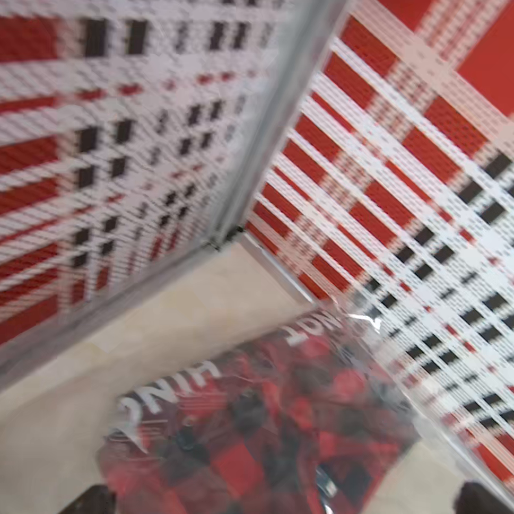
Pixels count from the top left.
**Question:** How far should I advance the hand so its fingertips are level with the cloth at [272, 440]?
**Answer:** 217 millimetres

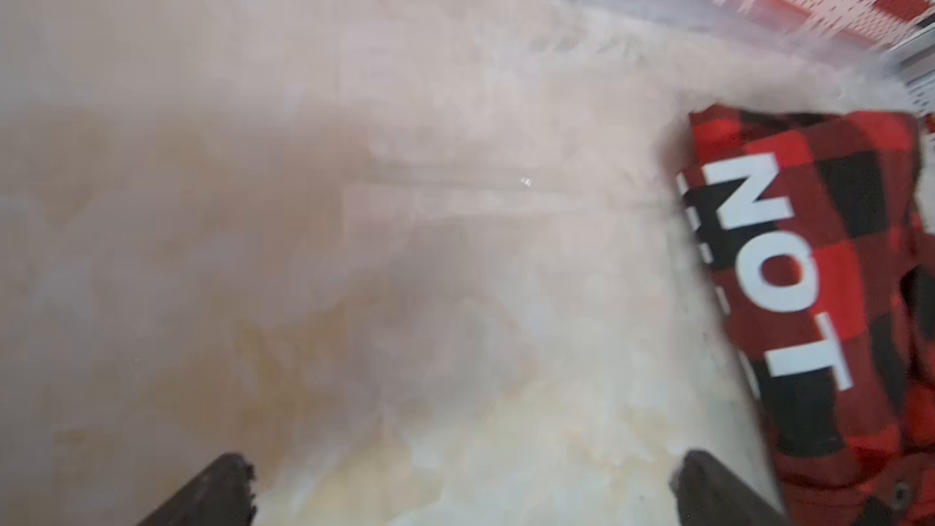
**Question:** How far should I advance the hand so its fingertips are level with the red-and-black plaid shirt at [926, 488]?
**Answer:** 68 millimetres

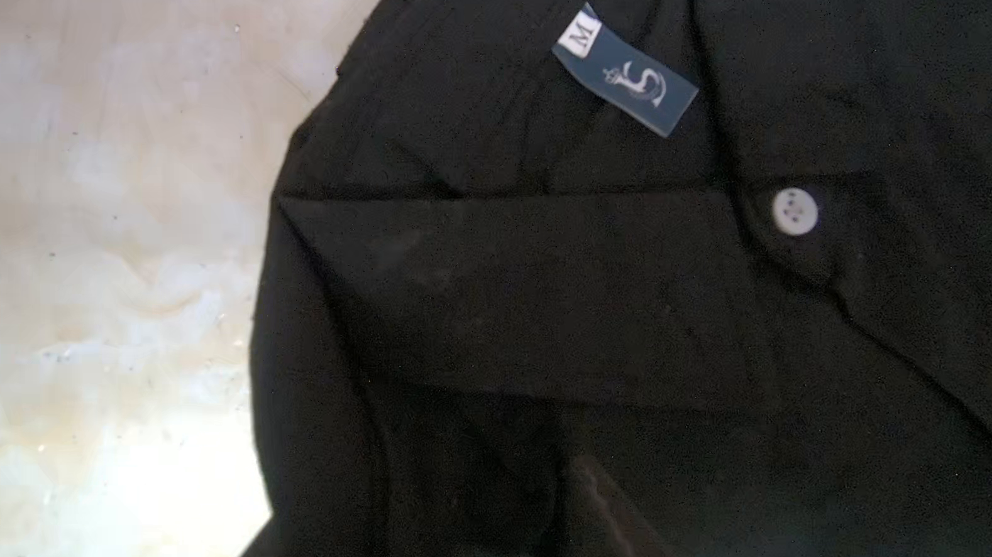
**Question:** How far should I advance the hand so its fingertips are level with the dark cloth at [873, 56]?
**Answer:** 71 millimetres

